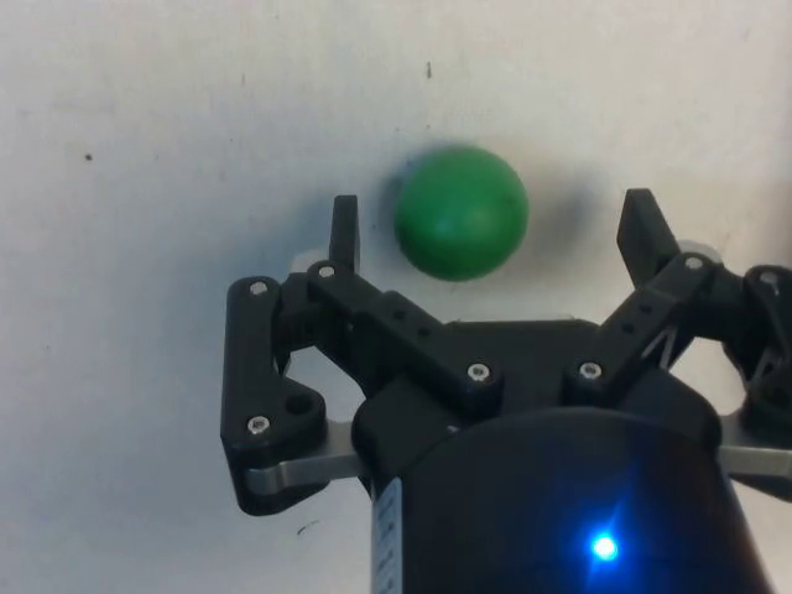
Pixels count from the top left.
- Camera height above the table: 22.3 cm.
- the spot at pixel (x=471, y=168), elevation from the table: 2.5 cm.
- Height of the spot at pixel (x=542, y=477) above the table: 15.5 cm.
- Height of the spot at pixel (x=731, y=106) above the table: 0.0 cm.
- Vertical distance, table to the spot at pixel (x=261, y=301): 8.9 cm.
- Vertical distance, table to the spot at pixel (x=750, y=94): 0.0 cm.
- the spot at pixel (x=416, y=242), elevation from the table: 3.4 cm.
